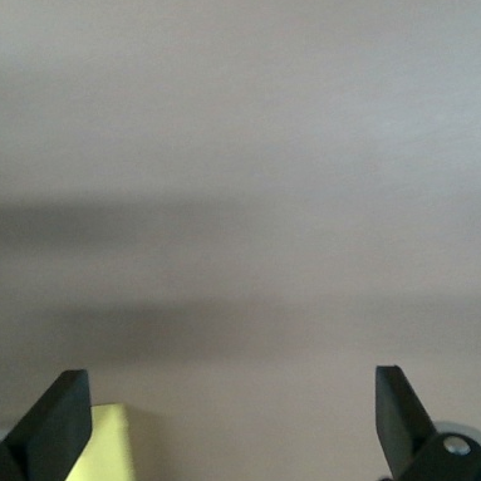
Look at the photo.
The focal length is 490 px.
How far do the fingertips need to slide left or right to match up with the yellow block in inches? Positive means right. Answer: -3.4
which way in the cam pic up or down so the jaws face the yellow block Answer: down
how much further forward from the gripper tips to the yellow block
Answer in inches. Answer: 4.5
